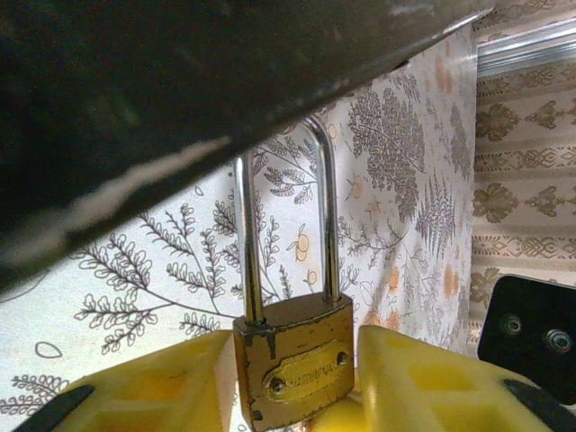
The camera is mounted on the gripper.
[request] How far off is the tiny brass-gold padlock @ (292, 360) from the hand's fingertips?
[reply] ~0.6 cm.
